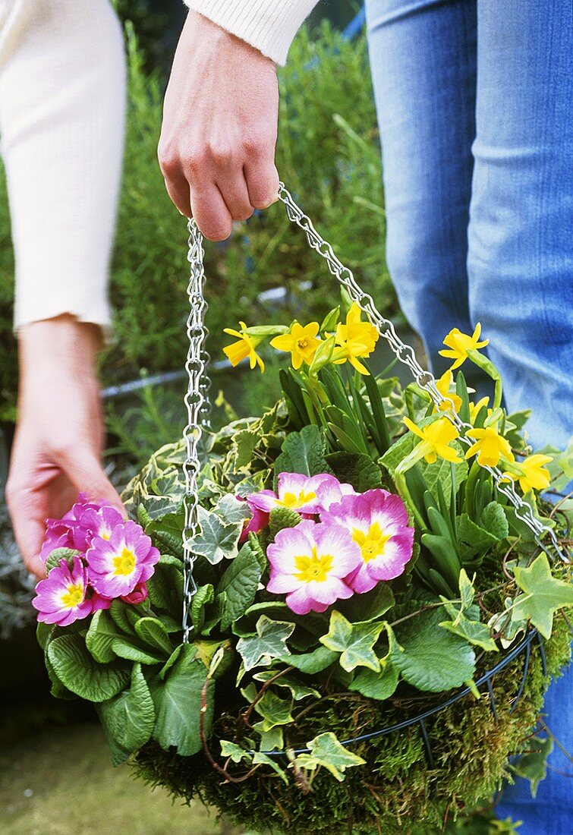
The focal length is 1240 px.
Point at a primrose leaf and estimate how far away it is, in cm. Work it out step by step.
Pixel: (181, 703)
Edges: (177, 753), (187, 644)
Apparent size = √((187 - 177)² + (753 - 644)²) = 109 px
Real size ≈ 7.0 cm
Distance from the camera = focal length × real size / apparent size = 1240 × 7.0 / 109 = 79.6 cm
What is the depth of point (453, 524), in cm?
86.4
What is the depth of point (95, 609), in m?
0.807
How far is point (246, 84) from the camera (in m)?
0.829
